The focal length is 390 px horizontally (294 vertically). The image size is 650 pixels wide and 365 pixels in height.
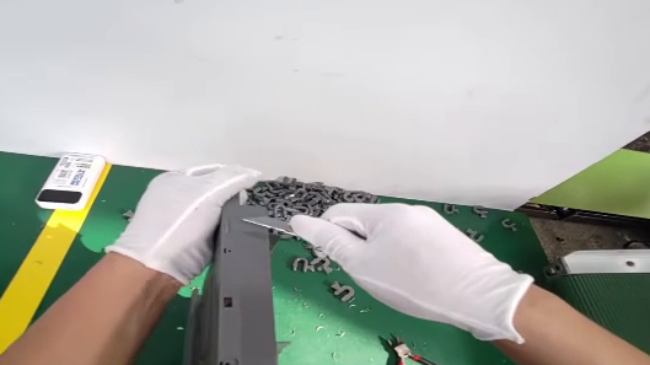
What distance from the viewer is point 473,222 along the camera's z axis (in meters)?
0.890

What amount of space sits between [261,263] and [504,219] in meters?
0.799

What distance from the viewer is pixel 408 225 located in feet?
0.744

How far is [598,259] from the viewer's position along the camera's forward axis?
706mm

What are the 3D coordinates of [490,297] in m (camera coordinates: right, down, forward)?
(0.084, 0.078, 0.197)

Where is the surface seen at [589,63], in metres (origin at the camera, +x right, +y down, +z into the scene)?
(0.385, -0.230, 0.588)

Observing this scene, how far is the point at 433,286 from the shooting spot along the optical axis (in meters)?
0.205

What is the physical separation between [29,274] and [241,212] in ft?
1.631

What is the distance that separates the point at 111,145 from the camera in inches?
26.82

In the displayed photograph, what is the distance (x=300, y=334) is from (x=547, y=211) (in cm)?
160.4

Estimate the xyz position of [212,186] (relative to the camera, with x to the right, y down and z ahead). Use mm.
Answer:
(-80, 5, 277)

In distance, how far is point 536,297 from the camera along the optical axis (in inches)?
8.09

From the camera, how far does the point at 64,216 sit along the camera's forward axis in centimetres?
63.5

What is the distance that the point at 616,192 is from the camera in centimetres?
149.0

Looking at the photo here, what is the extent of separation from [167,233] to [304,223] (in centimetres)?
9.1

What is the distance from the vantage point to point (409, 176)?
841 mm
